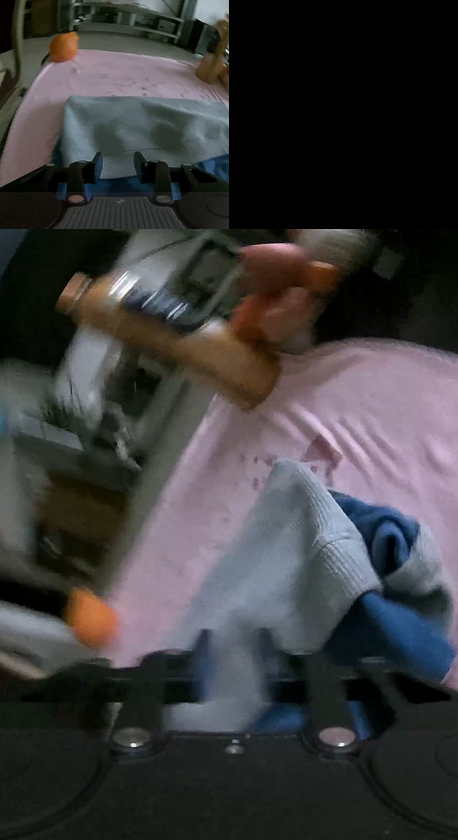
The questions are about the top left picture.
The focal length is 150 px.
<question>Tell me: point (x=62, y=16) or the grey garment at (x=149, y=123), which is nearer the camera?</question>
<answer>Looks like the grey garment at (x=149, y=123).</answer>
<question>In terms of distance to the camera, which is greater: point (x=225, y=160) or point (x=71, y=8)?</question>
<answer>Point (x=71, y=8) is more distant.</answer>
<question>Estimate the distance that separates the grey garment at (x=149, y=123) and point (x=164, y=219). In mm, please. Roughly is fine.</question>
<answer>Best guess: 220 mm.</answer>
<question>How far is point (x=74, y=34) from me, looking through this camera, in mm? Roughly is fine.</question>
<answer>Around 440 mm.</answer>
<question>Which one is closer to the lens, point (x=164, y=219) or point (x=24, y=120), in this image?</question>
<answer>Looks like point (x=164, y=219).</answer>
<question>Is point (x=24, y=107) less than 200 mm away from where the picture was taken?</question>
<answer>No</answer>
